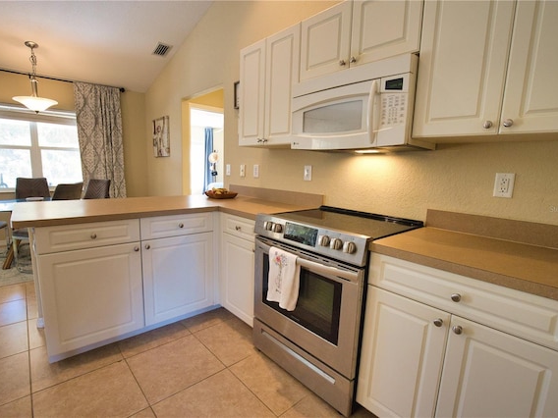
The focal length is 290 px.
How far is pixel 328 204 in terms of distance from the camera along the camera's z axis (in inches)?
84.9

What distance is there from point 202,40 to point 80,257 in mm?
2864

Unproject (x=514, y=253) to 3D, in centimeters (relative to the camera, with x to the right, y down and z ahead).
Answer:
(97, 18, 120)

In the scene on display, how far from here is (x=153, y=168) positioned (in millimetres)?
4874

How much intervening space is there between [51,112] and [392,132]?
498cm

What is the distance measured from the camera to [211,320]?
2.29 m

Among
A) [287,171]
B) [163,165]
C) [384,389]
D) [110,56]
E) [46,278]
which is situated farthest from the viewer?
[163,165]

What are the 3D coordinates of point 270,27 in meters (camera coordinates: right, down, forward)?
(-0.08, -1.58, 2.48)

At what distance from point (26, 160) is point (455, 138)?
5.42 metres

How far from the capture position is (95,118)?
14.6 feet

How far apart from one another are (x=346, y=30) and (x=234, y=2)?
185 cm

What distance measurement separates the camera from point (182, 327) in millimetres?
2170

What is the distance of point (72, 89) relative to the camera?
4298 millimetres

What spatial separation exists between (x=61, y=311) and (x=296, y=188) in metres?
1.78

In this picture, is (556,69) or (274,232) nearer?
(556,69)

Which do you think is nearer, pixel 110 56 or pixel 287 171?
pixel 287 171

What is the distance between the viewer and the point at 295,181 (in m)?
2.39

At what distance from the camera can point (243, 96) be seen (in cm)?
234

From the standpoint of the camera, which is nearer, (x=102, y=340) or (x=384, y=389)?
(x=384, y=389)

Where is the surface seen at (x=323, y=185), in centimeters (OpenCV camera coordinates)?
(34, -17, 218)

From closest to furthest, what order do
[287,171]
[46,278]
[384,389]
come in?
1. [384,389]
2. [46,278]
3. [287,171]

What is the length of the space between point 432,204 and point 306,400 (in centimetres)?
128

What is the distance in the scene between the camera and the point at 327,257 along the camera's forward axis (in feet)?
4.66
